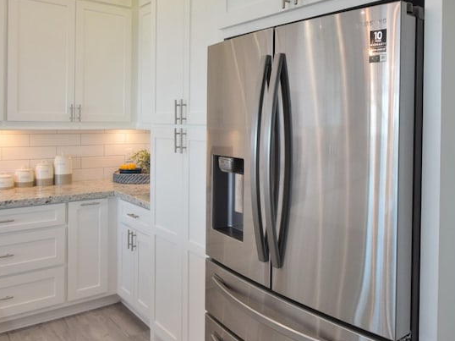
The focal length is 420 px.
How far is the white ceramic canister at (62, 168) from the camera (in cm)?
343.8
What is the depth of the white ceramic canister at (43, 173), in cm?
335.9
